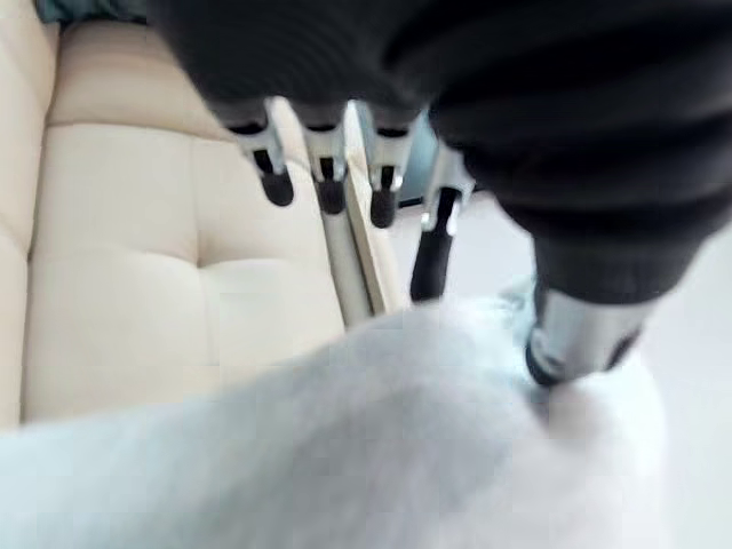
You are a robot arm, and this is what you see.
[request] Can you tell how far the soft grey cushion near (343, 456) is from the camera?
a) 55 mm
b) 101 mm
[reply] b
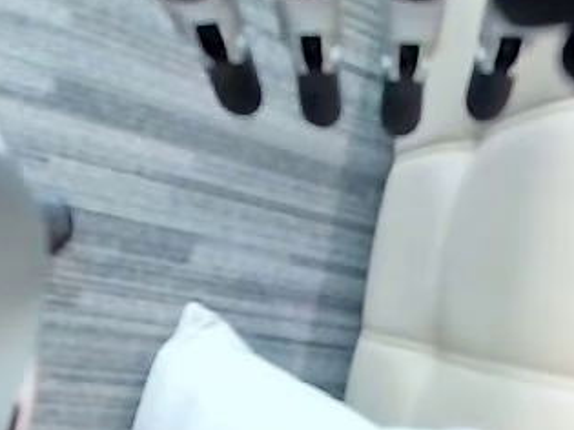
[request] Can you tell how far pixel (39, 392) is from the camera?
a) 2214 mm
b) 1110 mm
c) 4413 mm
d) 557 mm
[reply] d
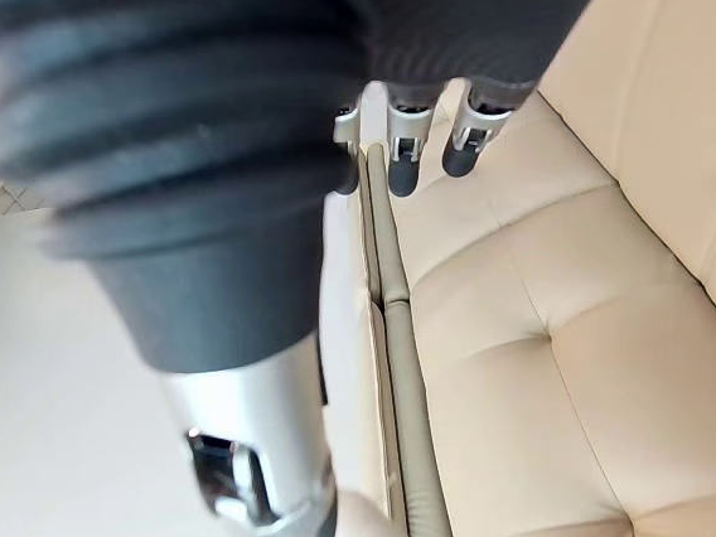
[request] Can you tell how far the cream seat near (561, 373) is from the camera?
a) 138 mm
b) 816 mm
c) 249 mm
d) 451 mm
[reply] d
